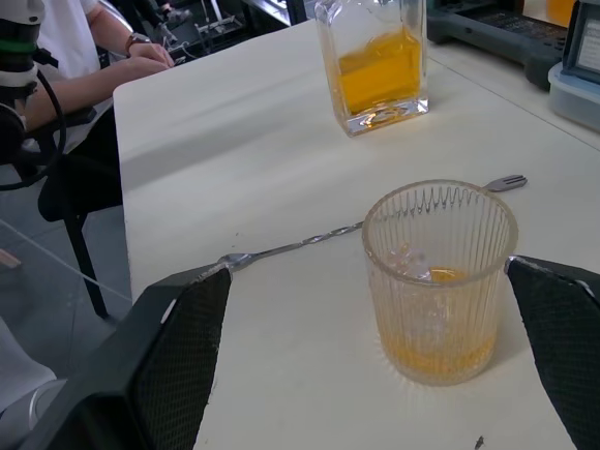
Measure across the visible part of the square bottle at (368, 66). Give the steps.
Actual span ≈ 9.5 cm
Endpoints: (326, 68), (425, 64)
Apparent span = √((425 − 326)² + (68 − 64)²) = 99 px
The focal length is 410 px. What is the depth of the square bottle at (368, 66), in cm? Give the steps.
Depth = focal length × actual span ÷ apparent span = 410 × 9.5 ÷ 99 = 39.3 cm
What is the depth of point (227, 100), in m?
0.515
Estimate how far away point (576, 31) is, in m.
0.344
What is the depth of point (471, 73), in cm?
46.0
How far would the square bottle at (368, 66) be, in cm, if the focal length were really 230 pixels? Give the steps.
Depth = focal length × actual span ÷ apparent span = 230 × 9.5 ÷ 99 = 22.1 cm
